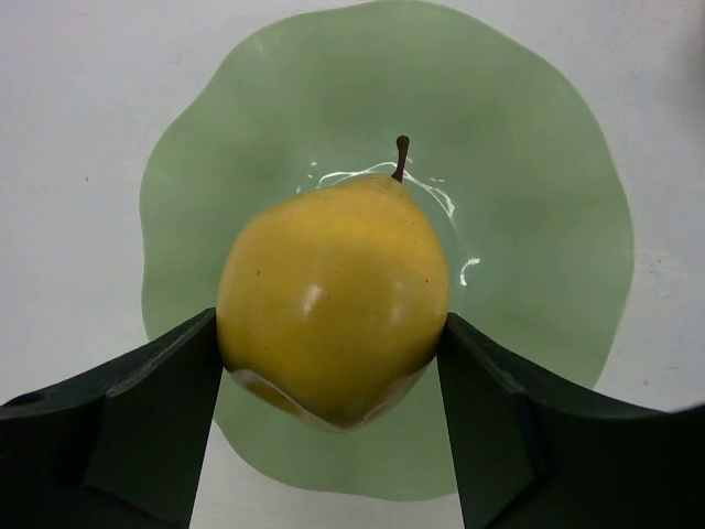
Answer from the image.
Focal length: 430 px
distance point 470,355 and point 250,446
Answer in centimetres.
12.9 cm.
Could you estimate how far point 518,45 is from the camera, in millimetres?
191 mm.
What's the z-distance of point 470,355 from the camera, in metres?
0.106 m.
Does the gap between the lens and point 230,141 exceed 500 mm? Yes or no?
No.
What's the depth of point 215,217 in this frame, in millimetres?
205 mm.
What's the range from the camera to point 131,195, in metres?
0.247 m.
